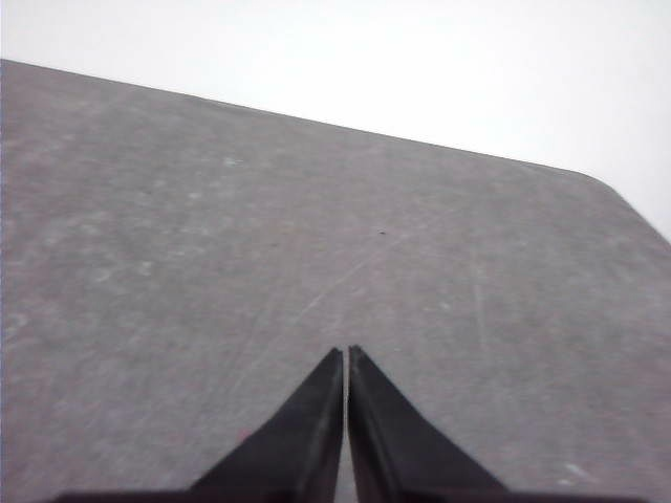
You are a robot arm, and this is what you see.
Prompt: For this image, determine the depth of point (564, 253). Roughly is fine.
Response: Maybe 20 inches.

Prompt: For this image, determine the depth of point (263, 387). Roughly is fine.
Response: Maybe 11 inches.

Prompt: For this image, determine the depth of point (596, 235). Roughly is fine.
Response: Maybe 23 inches.

